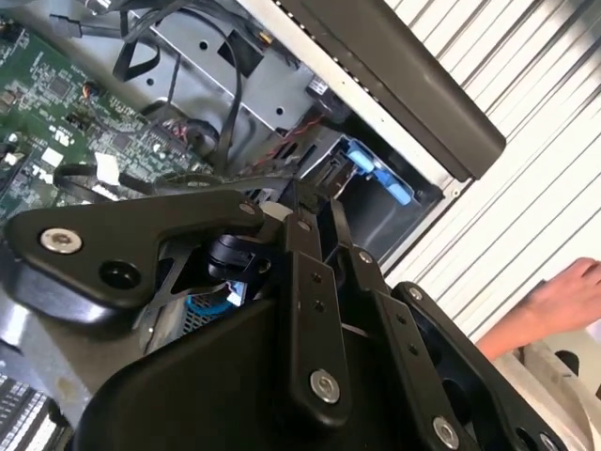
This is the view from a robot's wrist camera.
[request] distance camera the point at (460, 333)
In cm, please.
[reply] It's about 10.8 cm away.
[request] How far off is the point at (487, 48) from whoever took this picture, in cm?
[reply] Approximately 35.1 cm.
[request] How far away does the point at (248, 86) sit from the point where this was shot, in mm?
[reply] Maybe 239 mm.
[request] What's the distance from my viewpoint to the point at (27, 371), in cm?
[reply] About 6.9 cm from the camera.
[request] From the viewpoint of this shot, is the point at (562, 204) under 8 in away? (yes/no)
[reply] no
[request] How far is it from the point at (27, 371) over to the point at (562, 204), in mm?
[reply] Somewhere around 505 mm.
